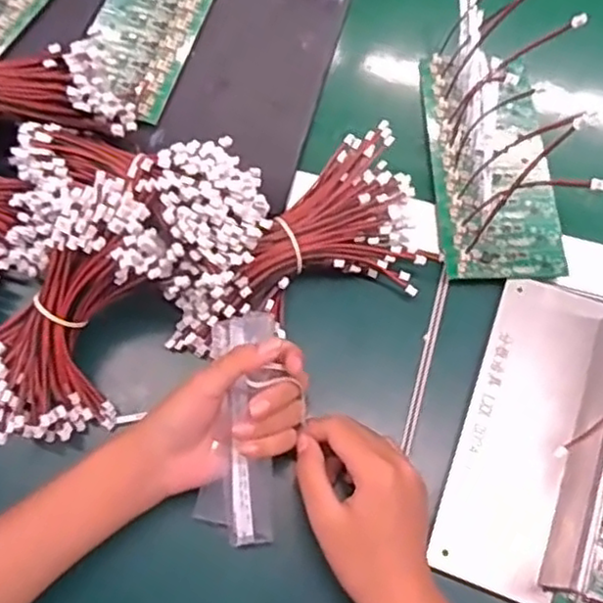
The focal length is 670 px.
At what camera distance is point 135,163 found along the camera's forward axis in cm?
42.4

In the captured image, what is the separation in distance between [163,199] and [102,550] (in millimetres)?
219

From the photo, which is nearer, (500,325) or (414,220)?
(500,325)

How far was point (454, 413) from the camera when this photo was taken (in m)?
0.445

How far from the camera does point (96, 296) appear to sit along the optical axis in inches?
16.50

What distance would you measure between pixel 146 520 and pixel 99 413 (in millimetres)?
76

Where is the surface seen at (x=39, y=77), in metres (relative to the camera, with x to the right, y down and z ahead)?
(-0.179, -0.153, 0.451)

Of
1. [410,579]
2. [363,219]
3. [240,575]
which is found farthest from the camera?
[363,219]

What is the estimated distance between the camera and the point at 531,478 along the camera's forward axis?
1.408ft

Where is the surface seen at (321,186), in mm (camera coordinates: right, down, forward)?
(14, -79, 462)

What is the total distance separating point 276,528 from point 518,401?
0.571ft

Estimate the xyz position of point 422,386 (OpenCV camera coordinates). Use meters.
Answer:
(0.080, 0.056, 0.453)

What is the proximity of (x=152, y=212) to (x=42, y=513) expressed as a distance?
18.9 cm

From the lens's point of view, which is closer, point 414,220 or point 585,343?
point 585,343

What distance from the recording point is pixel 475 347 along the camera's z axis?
460 millimetres

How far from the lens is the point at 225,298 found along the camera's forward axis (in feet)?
1.445

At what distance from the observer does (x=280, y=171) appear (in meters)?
0.496

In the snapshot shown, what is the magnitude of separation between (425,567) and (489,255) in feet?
0.686

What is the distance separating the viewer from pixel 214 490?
414 mm

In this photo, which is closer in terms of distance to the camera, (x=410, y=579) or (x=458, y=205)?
(x=410, y=579)

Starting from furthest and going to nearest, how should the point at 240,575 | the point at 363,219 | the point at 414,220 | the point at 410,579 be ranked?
the point at 414,220 > the point at 363,219 > the point at 240,575 > the point at 410,579

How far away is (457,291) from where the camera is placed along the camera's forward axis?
476mm

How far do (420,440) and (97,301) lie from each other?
226mm
